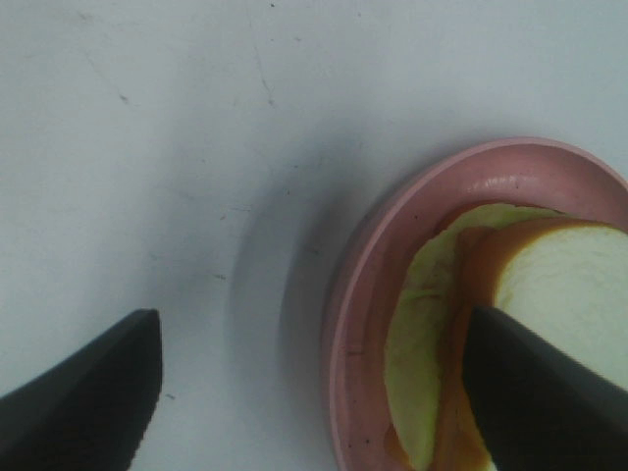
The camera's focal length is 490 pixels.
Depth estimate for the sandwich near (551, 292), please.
Roughly 8.3 in.
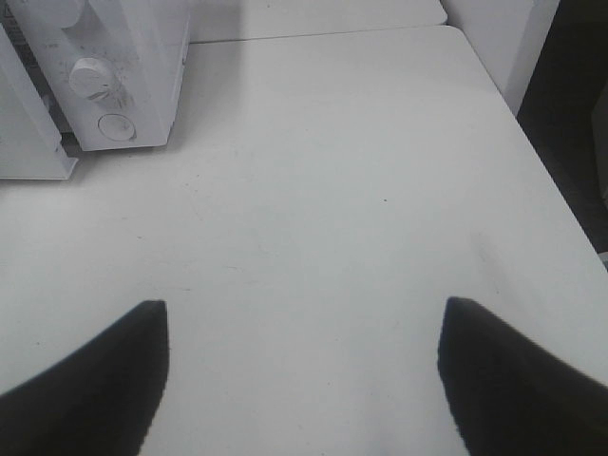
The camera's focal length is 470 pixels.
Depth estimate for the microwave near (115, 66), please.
Roughly 17.7 in.
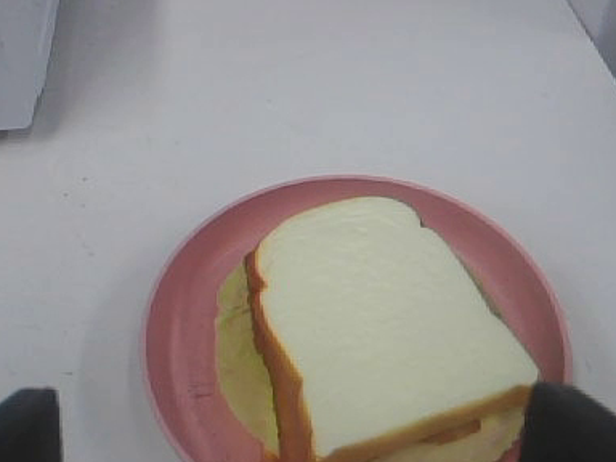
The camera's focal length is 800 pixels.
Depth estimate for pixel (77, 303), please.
Roughly 17.5 in.
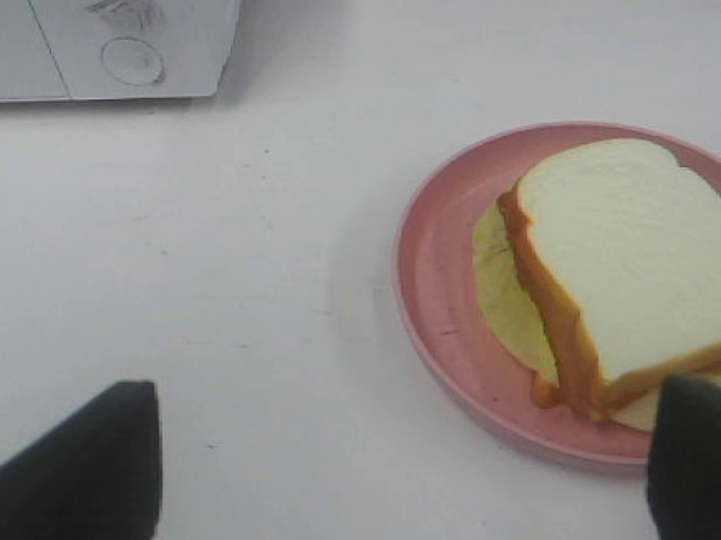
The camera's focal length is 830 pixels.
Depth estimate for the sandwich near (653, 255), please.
Roughly 15.0 in.
